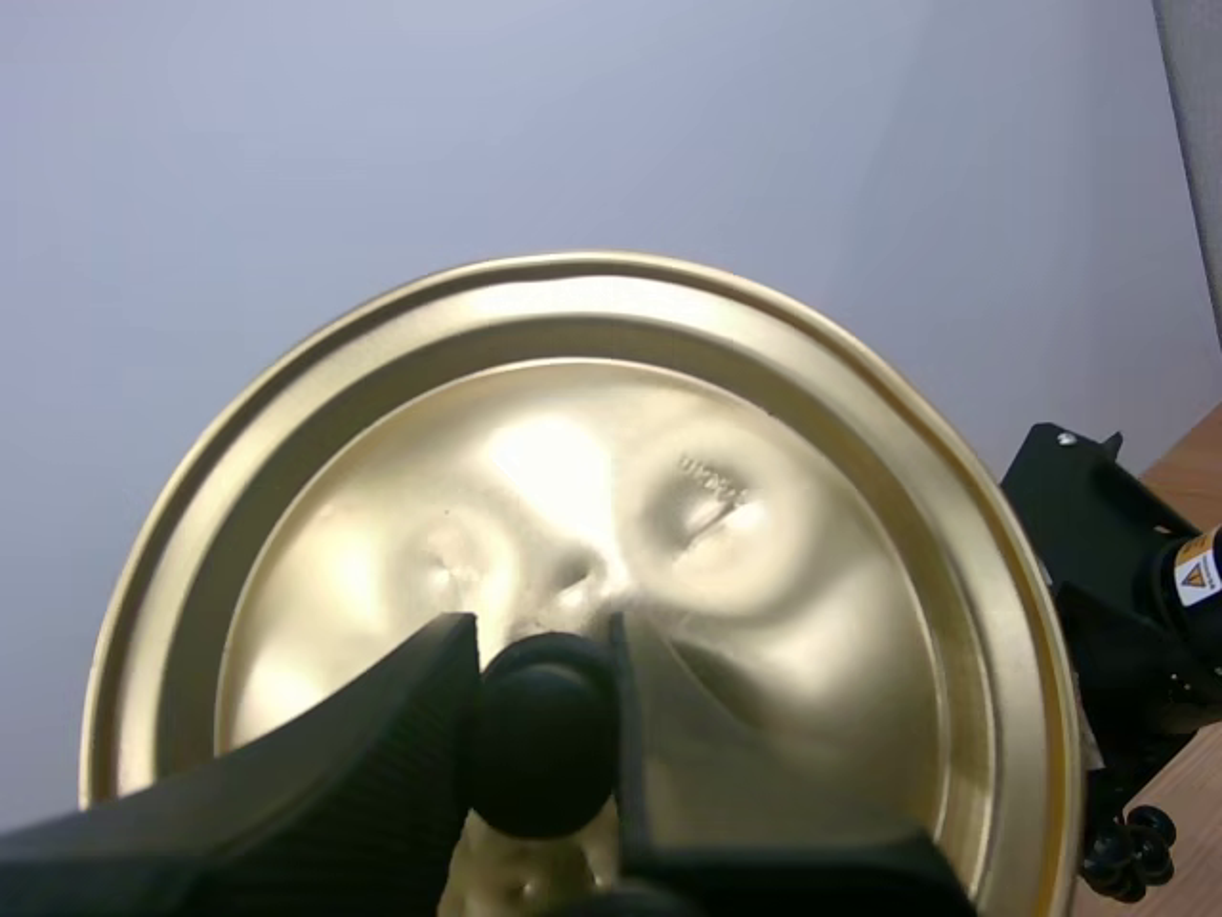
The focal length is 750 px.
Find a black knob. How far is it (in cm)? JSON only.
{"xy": [539, 734], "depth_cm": 11.1}
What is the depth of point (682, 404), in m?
0.144
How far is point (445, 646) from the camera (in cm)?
10.5
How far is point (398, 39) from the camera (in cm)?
36.2
